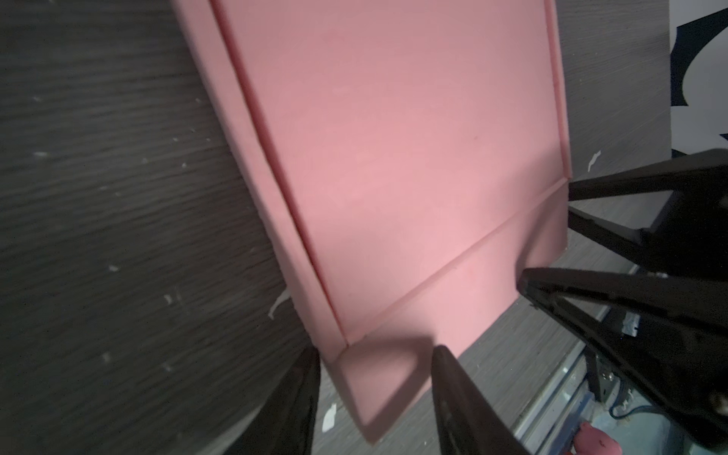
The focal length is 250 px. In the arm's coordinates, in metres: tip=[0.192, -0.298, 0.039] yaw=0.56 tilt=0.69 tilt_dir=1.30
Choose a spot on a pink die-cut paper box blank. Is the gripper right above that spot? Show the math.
Pink die-cut paper box blank: at (390, 111)
Where the gripper would land: (371, 364)
Gap right in the picture ≈ -0.003 m
Gap up in the picture ≈ 0.081 m
Picture right, in the arm's axes = (cos(yaw), sin(yaw)) = (cos(0.56), sin(0.56)) = (0.847, 0.531)
Picture up, in the arm's axes = (-sin(yaw), cos(yaw)) = (-0.531, 0.847)
Move = gap right * picture right + gap up * picture up = -0.003 * (0.847, 0.531) + 0.081 * (-0.531, 0.847) = (-0.046, 0.067) m
Target = tip + move = (0.192, -0.298) + (-0.046, 0.067) = (0.146, -0.231) m
Distance to move = sqrt((-0.046)^2 + 0.067^2) = 0.081 m
Lined up (within 0.02 m)? 0.081 >= 0.02, so no
